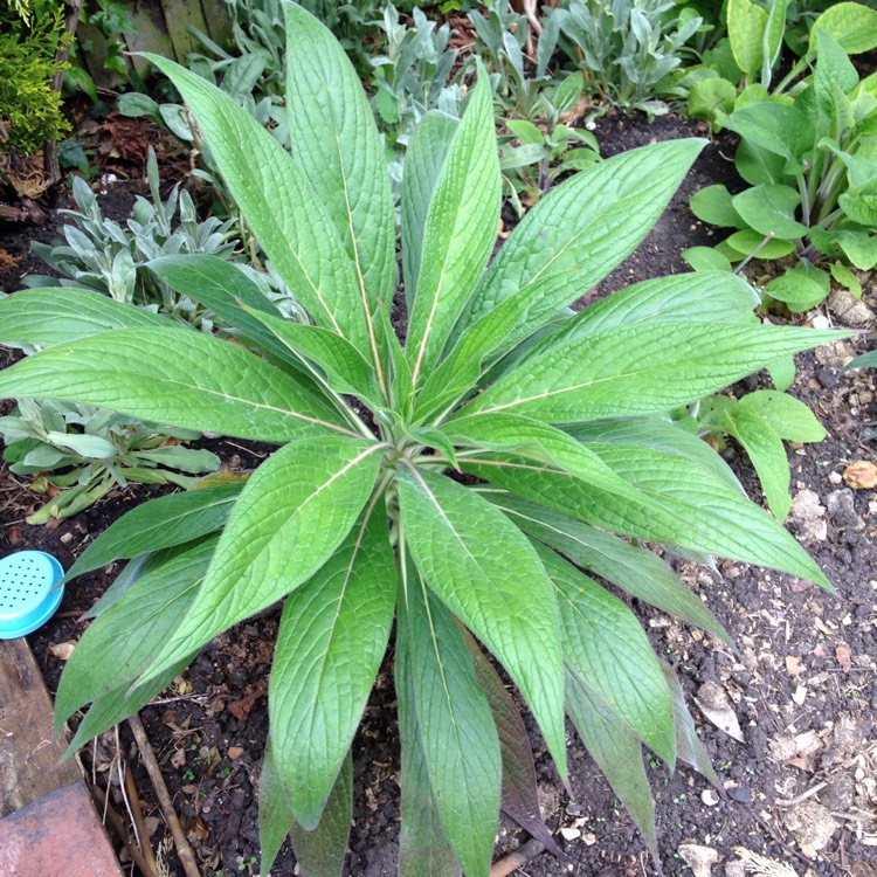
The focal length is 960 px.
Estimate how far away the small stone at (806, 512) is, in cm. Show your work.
Endpoints: (808, 489), (808, 541)
Physical size ≈ 5.8 cm
Apparent size = 541 - 489 = 52 px
Distance from the camera = focal length · physical size / apparent size = 960 · 5.8 / 52 = 107.1 cm
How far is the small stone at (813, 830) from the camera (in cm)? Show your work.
Endpoints: (788, 808), (824, 848)
Physical size ≈ 4.9 cm
Apparent size = √((824 - 788)² + (848 - 808)²) = 54 px
Distance from the camera = focal length · physical size / apparent size = 960 · 4.9 / 54 = 87.1 cm
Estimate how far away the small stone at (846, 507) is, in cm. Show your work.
Endpoints: (839, 489), (855, 530)
Physical size ≈ 4.9 cm
Apparent size = √((855 - 839)² + (530 - 489)²) = 44 px
Distance from the camera = focal length · physical size / apparent size = 960 · 4.9 / 44 = 106.9 cm
